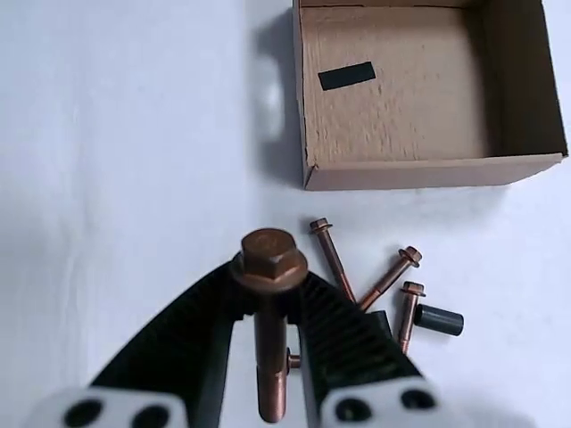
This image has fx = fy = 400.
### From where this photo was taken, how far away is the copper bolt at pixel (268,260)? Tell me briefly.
Close to 11.6 cm.

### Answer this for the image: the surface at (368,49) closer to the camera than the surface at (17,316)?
no

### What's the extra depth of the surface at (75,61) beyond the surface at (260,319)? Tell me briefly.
Estimated 24.8 cm.

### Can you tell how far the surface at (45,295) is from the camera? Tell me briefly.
It's 32.2 cm away.

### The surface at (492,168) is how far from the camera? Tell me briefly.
Maybe 30.3 cm.

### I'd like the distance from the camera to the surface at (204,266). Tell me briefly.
33.3 cm.

